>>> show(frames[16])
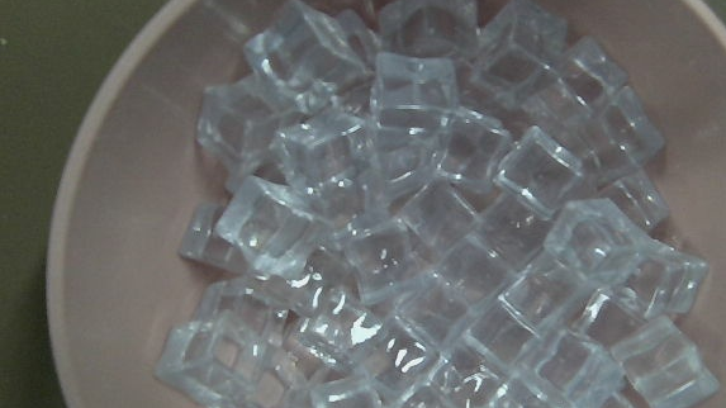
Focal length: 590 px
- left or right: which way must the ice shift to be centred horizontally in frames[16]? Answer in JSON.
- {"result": "left"}
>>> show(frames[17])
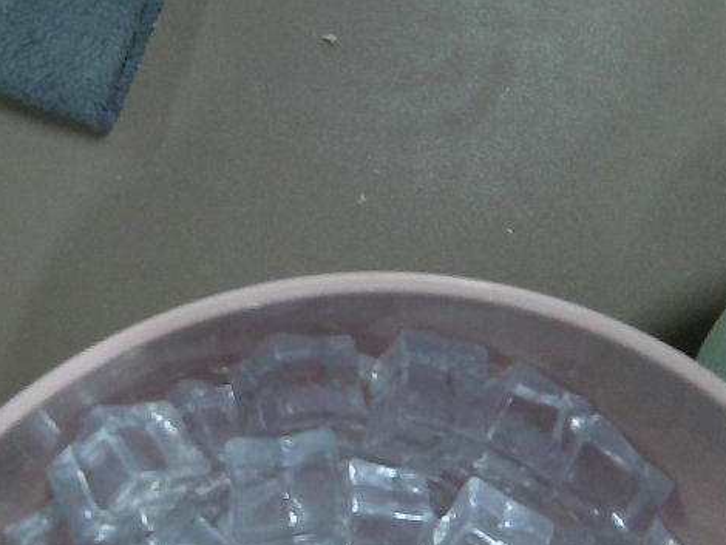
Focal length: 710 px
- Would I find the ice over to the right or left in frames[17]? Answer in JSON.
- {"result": "left"}
